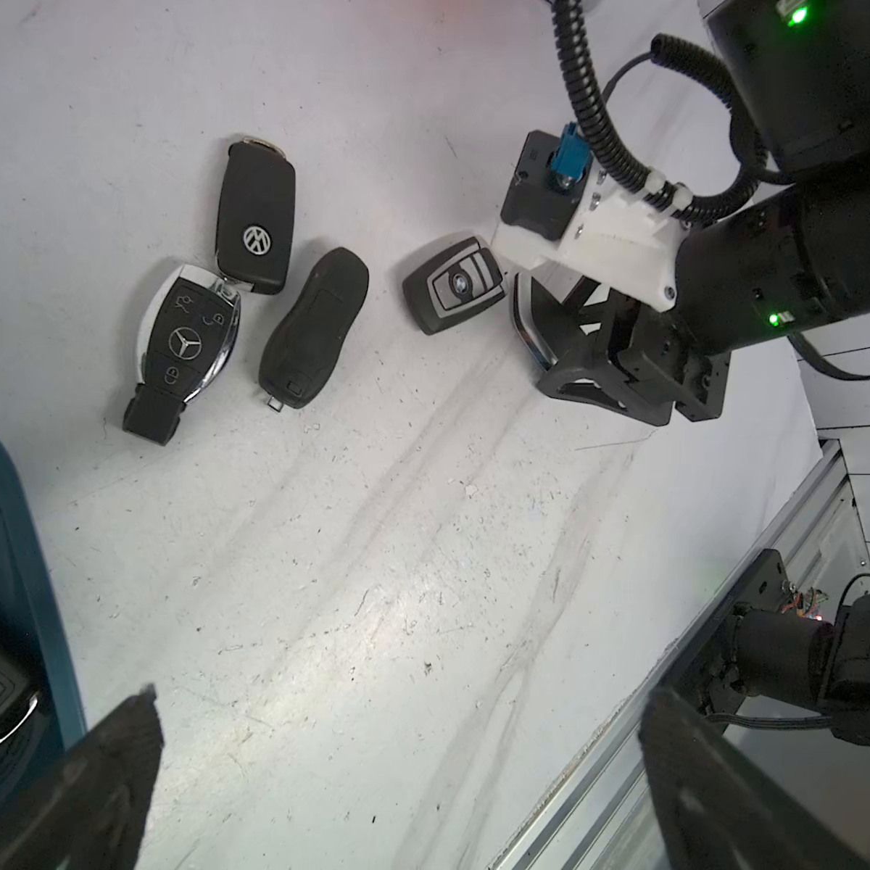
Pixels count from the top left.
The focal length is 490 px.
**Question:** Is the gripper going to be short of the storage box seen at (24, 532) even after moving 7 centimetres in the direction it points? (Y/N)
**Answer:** N

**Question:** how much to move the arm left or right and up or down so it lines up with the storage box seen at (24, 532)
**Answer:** left 10.0 centimetres; up 0.7 centimetres

